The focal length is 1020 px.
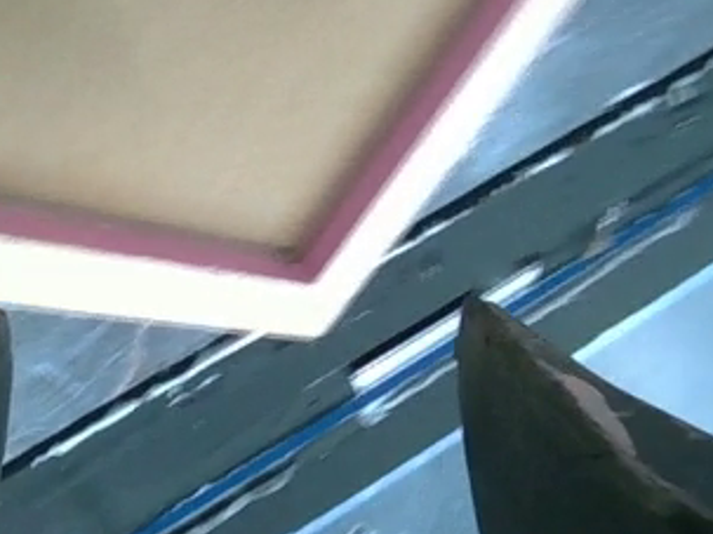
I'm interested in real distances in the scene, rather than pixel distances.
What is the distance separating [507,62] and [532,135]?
0.06 metres

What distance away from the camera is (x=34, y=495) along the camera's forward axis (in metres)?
0.26

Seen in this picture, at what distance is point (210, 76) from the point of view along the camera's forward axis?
20.1cm

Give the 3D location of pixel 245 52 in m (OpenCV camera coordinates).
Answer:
(-0.023, -0.043, 0.203)

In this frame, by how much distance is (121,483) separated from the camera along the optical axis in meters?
0.28

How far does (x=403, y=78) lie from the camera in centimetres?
23.5

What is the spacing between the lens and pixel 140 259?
206 millimetres

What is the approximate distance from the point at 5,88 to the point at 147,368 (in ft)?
0.33

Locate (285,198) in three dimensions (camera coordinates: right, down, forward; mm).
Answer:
(-17, -16, 241)

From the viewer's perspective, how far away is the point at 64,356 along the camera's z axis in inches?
9.24

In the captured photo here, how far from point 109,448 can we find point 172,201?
0.08 metres

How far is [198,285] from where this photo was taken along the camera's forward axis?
221 millimetres

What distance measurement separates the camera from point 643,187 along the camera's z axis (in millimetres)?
341

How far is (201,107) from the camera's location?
20.5 cm

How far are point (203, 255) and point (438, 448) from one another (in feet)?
0.60

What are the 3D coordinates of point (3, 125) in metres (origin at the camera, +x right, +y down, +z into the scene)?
(-0.065, -0.026, 0.180)

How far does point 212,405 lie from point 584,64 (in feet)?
0.45
